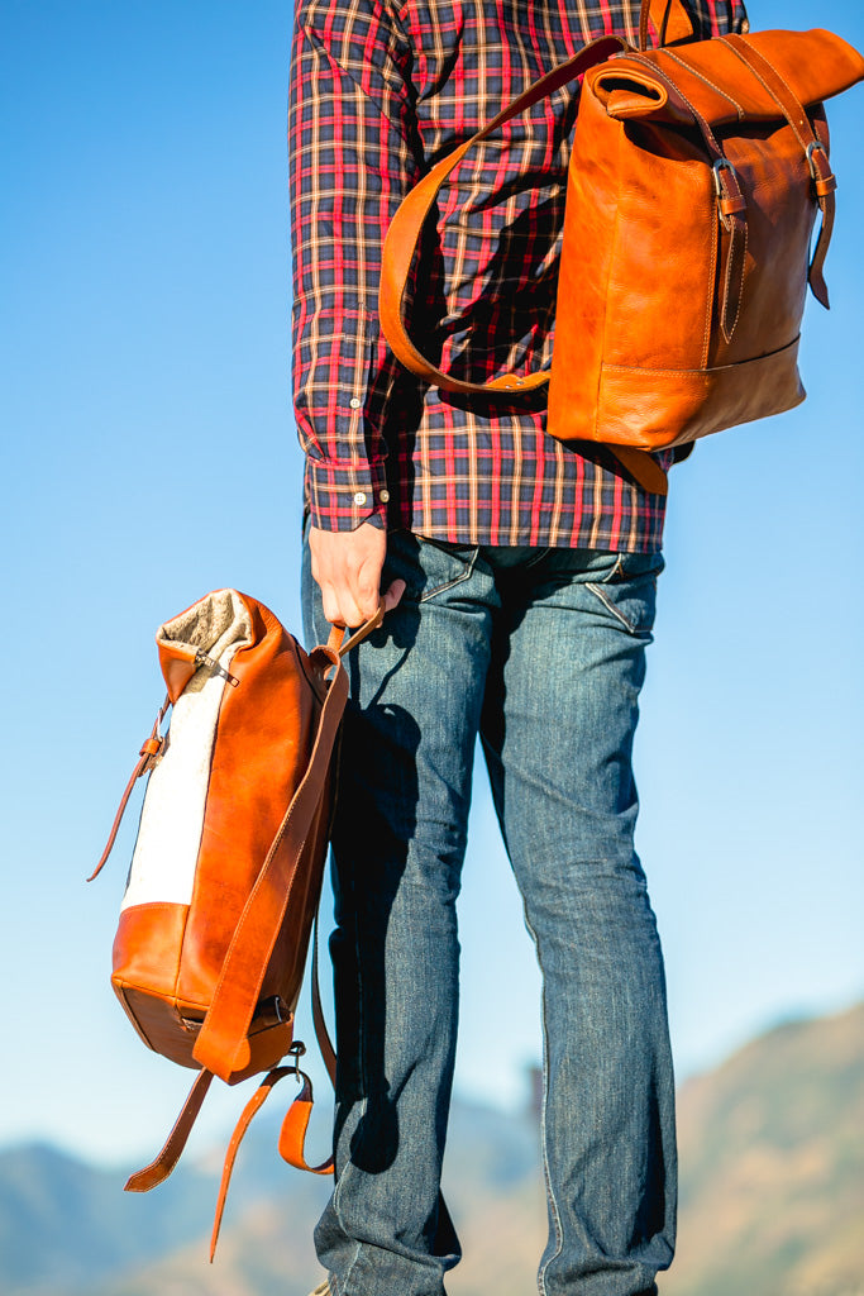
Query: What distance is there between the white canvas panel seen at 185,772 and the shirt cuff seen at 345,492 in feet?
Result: Around 1.0 ft.
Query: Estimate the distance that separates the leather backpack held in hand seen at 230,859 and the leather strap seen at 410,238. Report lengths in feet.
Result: Around 1.9 ft.
